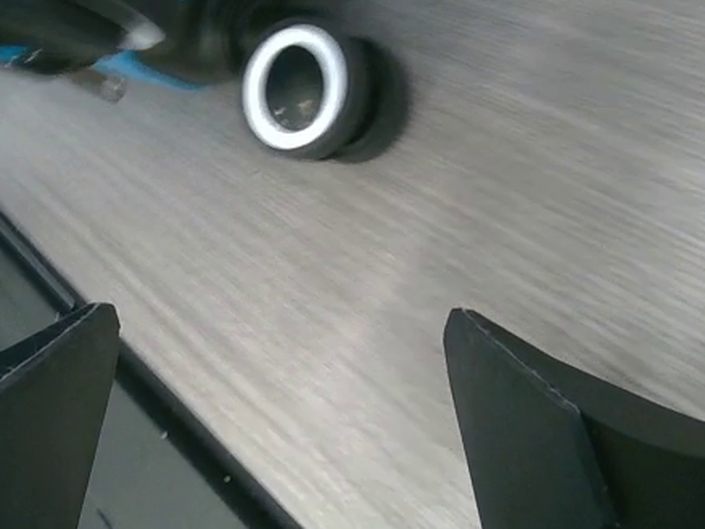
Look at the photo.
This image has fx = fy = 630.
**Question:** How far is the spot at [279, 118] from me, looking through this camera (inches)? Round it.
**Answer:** Depth: 10 inches.

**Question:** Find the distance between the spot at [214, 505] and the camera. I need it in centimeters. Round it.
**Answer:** Looks like 29 centimeters.

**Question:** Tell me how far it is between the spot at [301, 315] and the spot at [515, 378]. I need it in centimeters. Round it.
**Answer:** Close to 18 centimeters.

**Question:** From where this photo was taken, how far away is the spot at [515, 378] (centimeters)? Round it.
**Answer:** The spot at [515, 378] sits about 11 centimeters away.

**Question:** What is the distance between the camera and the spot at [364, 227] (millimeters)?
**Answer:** 275 millimeters.

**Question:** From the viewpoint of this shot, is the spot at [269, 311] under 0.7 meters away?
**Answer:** yep

